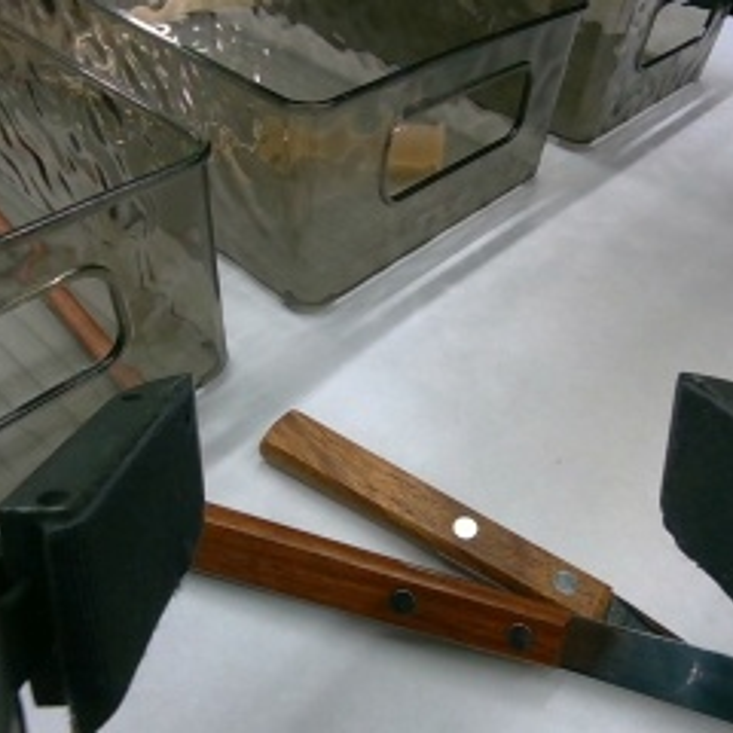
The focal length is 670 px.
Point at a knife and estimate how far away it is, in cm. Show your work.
Location: (258, 554)
Edges: (546, 665), (561, 609)
Span in pixels = sqrt((561 - 546)**2 + (665 - 609)**2) = 58 px
True span ~ 1.3 cm
Distance = focal length * true span / span in pixels = 670 * 1.3 / 58 = 15.0 cm
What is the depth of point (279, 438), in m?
0.184
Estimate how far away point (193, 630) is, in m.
0.155
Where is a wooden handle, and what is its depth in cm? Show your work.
Location: (352, 474)
Edges: (269, 428), (605, 616)
Span in pixels = sqrt((605 - 269)**2 + (616 - 428)**2) = 385 px
True span ~ 9.8 cm
Distance = focal length * true span / span in pixels = 670 * 9.8 / 385 = 17.1 cm
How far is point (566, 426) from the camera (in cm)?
20.7
